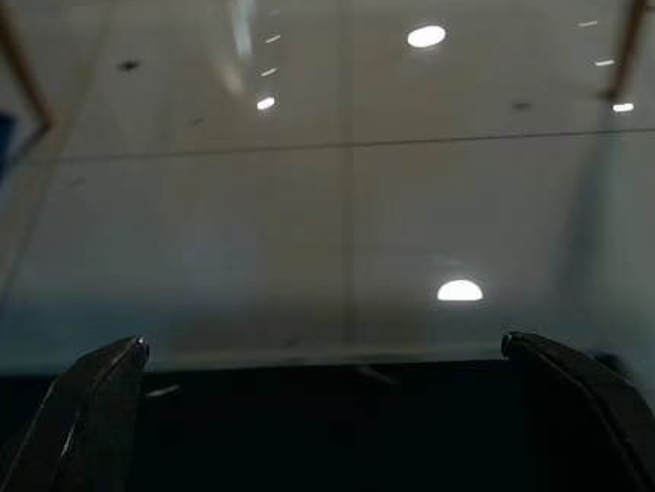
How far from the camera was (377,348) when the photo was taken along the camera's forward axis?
870mm

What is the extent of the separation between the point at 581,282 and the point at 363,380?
1.120 feet

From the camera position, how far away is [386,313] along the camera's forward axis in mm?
902

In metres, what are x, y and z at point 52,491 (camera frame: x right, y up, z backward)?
(-0.031, -0.028, -0.067)

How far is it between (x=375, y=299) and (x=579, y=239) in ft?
1.035

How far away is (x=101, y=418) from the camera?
0.081 metres

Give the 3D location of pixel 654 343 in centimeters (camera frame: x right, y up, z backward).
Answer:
(42.7, -12.9, -84.8)

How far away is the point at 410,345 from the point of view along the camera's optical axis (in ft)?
2.853

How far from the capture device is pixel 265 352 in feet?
2.867

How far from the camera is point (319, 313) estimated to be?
908 mm

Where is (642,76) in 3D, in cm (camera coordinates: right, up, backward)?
(55.5, 29.9, -115.9)

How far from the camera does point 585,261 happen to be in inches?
36.57

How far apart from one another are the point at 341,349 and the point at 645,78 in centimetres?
75.3

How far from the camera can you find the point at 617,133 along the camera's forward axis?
1.080 meters

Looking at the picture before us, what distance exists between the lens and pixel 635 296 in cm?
89.4
